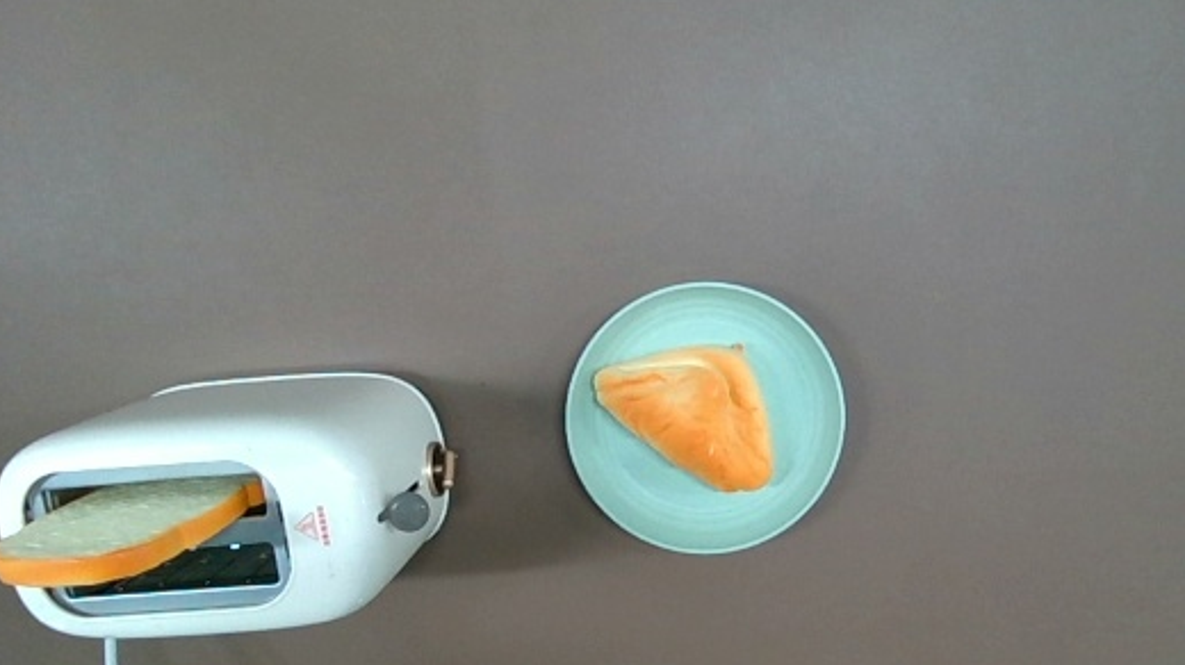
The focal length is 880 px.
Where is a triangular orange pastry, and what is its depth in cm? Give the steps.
Location: (687, 413)
Opposite edges: (669, 350), (698, 479)
Size in pixels = √((698 − 669)² + (479 − 350)²) = 132 px
Physical size ≈ 9.3 cm
Distance from the camera = focal length × physical size ÷ size in pixels = 880 × 9.3 ÷ 132 = 62.0 cm
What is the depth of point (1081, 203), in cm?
61.9
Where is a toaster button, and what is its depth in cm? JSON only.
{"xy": [409, 513], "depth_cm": 51.7}
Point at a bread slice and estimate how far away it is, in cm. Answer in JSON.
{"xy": [117, 527], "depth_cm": 46.5}
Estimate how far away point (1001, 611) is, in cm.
68.3
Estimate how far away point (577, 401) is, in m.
0.633
